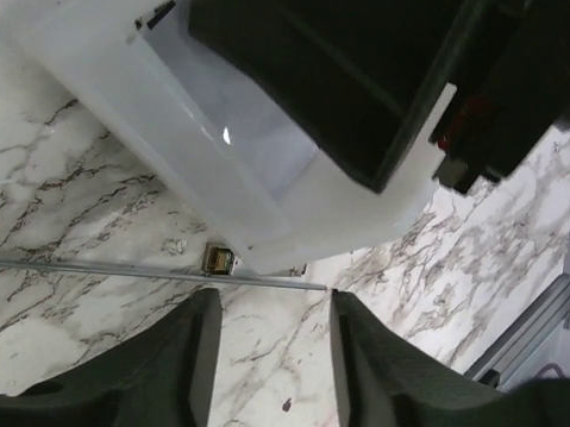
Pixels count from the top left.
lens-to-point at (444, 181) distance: 11.9cm.
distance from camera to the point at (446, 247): 36.7cm.
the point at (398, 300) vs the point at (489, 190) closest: The point at (398, 300).
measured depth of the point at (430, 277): 36.2cm.
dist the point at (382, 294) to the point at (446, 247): 8.0cm.
